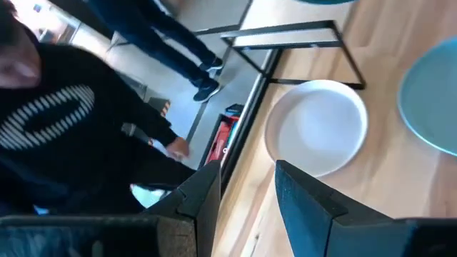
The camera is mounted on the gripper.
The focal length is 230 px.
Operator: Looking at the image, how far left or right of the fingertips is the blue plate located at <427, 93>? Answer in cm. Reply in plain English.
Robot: Something like 27.6 cm to the right.
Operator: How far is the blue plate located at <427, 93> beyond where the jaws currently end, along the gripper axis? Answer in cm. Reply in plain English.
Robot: 23.6 cm in the pointing direction.
